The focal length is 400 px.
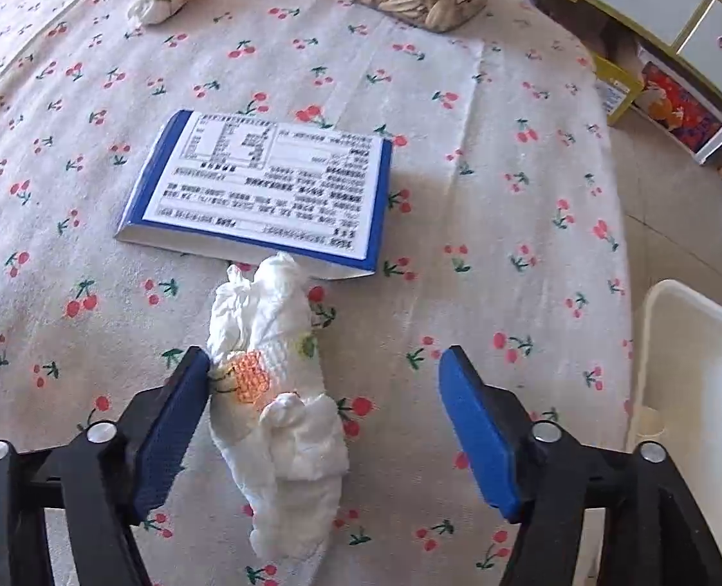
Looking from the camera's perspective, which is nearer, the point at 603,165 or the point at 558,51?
the point at 603,165

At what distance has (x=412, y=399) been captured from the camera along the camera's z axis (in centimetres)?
13.5

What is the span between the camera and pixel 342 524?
119 mm

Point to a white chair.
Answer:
(696,387)

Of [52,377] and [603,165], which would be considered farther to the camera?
[603,165]

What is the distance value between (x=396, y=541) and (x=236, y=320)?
3.69 inches

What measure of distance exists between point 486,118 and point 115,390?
0.207m

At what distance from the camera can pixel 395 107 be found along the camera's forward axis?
17.6 centimetres

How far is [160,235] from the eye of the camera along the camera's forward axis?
0.422ft

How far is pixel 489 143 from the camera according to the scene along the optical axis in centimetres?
17.6

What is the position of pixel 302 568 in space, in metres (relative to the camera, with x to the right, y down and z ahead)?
(-0.018, 0.096, 0.111)

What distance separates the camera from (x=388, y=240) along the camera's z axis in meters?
0.153

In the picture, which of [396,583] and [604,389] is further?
[604,389]

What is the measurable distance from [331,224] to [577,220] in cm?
12.6

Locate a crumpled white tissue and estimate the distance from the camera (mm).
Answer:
(287,413), 103 mm

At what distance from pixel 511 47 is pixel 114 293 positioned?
261mm

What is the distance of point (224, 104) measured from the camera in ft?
0.545

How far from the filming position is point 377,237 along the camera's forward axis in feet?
0.436

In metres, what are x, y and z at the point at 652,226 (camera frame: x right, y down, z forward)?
(0.555, -0.107, 0.593)
